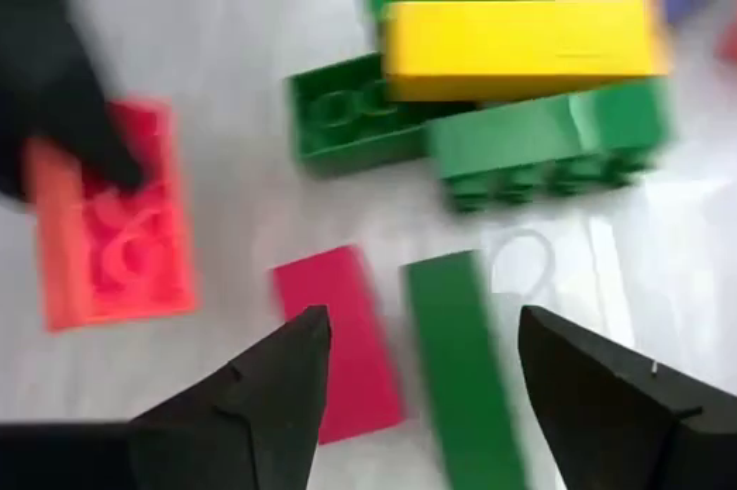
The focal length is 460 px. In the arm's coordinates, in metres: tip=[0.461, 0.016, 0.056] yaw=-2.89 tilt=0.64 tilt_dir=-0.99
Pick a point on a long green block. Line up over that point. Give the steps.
Long green block: pixel (467, 373)
Going straight down, the gripper lands at: (433, 340)
Gap right in the picture ≈ 0.010 m
Gap up in the picture ≈ -0.010 m
Picture right, in the arm's axes = (cos(yaw), sin(yaw)) = (cos(-2.89), sin(-2.89)) = (-0.969, -0.249)
Picture up, in the arm's axes = (-sin(yaw), cos(yaw)) = (0.249, -0.969)
Move = gap right × picture right + gap up × picture up = 0.010 × (-0.969, -0.249) + (-0.010) × (0.249, -0.969) = (-0.012, 0.007) m
Goal = tip + move = (0.461, 0.016) + (-0.012, 0.007) = (0.449, 0.023) m
Distance to move = √((-0.012)² + 0.007²) = 0.014 m
Lined up already (within 0.02 m)? 0.014 < 0.02, so yes
